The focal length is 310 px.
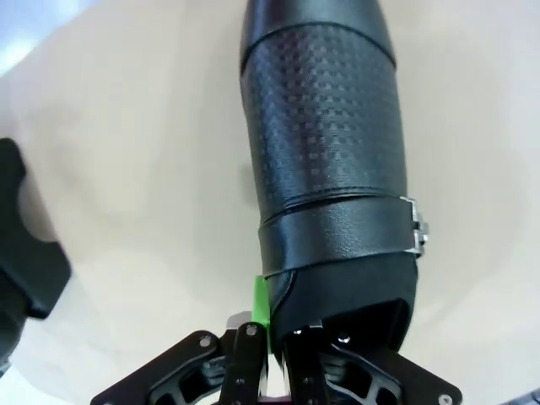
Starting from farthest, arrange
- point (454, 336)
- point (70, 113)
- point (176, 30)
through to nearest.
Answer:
point (454, 336)
point (70, 113)
point (176, 30)

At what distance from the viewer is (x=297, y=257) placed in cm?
10.2

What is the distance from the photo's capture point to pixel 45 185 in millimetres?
247

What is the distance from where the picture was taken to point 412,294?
10.4 cm

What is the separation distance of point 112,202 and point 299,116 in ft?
0.668

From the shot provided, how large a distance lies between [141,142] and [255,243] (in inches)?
4.67

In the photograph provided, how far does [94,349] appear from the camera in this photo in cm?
35.5

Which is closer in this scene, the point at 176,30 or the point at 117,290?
the point at 176,30

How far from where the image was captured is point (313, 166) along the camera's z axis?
0.103 metres

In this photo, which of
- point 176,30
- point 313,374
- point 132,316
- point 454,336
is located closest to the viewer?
point 313,374

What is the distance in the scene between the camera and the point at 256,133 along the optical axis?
114mm

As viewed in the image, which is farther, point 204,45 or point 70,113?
point 70,113

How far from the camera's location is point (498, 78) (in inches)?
6.28

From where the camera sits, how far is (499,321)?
24.6cm

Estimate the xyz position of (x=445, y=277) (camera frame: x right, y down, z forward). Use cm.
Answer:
(15.2, 6.0, 23.1)

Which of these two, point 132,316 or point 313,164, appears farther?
point 132,316

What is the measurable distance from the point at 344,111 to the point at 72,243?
294mm

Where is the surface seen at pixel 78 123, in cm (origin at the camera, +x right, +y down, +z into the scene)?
(-16.0, -7.1, 21.6)

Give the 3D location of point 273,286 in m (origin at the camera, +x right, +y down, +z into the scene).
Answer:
(0.002, 0.029, 0.110)

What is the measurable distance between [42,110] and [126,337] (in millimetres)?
272

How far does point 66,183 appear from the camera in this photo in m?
0.243

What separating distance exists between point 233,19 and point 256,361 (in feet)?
0.620

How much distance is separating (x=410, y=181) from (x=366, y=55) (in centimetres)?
12.1
